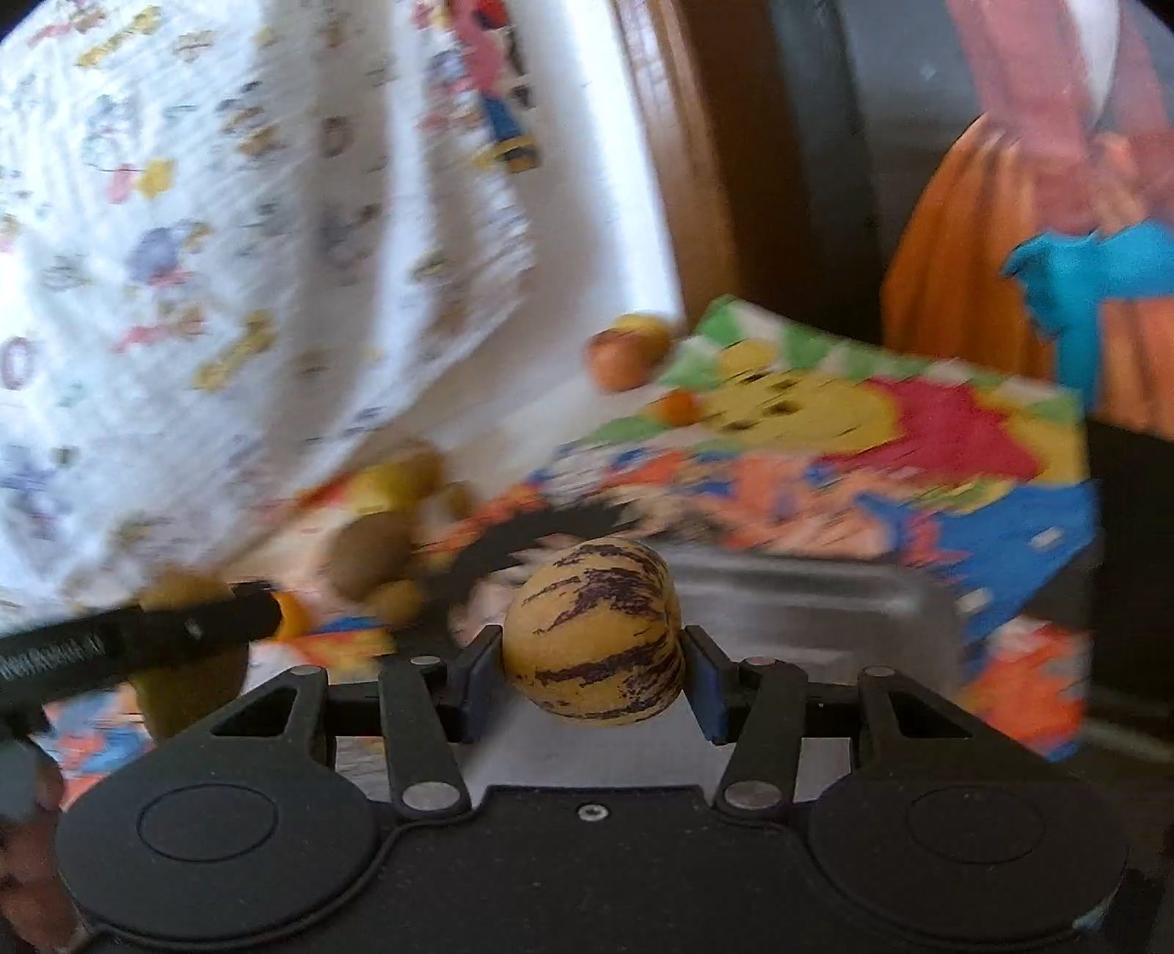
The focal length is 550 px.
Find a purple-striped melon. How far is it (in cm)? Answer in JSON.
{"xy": [593, 627], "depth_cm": 11.2}
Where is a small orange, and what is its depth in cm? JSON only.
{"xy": [679, 409], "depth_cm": 43.1}
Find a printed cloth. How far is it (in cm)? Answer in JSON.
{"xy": [263, 220], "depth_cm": 28.9}
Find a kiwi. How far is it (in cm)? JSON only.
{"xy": [373, 548], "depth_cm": 30.2}
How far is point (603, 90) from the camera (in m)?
0.467
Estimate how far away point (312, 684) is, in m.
0.081
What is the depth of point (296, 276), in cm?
32.6
